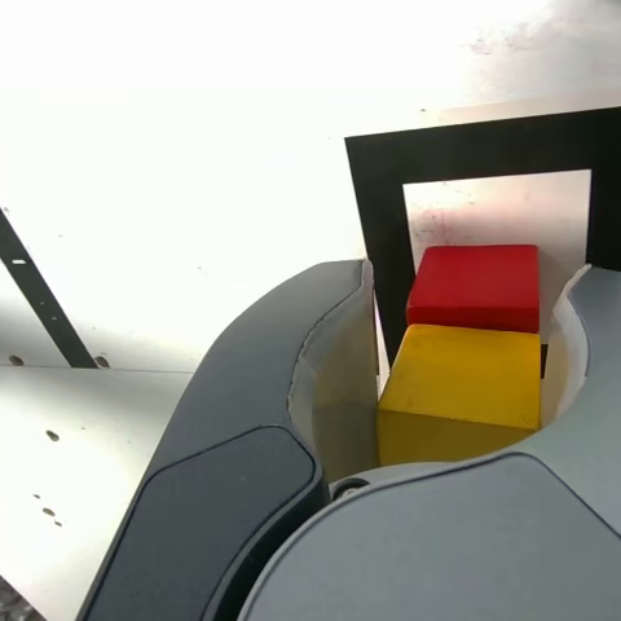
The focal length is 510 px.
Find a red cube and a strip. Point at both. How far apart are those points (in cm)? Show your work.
Red cube: at (476, 289), depth ≈ 16.0 cm
Strip: at (12, 264), depth ≈ 24.9 cm
Difference across the image ≈ 21.2 cm
Depth difference = 24.9 − 16.0 = 8.9 cm
Total distance = √(difference across the image² + depth difference²) = √(21.2² + 8.9²) = 23.0 cm
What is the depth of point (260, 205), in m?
0.196
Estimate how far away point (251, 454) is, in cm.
7.1
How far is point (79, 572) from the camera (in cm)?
47.1
